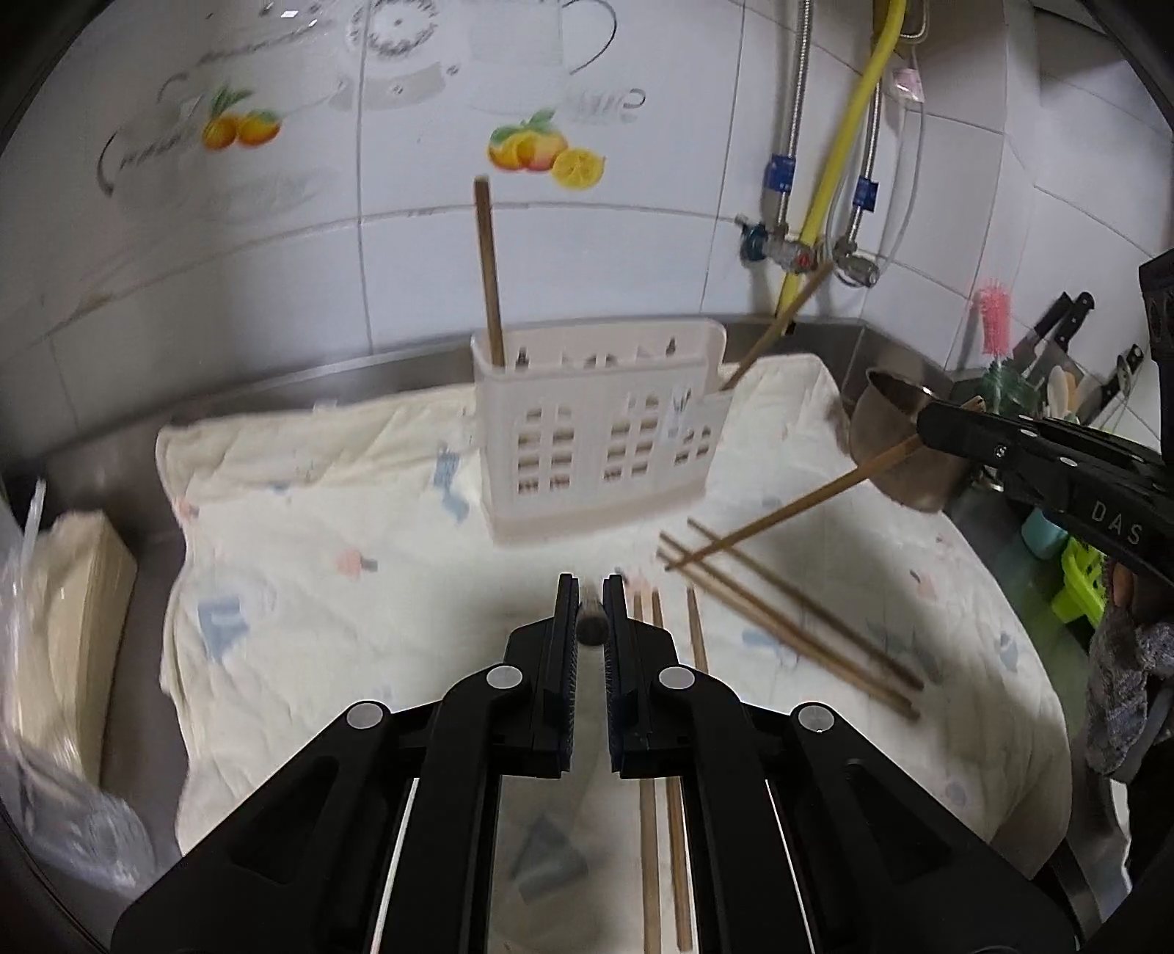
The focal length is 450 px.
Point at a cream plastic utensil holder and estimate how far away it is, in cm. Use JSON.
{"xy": [593, 448], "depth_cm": 30.2}
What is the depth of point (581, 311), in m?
0.400
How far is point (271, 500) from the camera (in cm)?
30.5
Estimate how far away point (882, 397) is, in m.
0.395
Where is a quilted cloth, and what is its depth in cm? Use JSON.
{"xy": [330, 585], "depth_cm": 27.7}
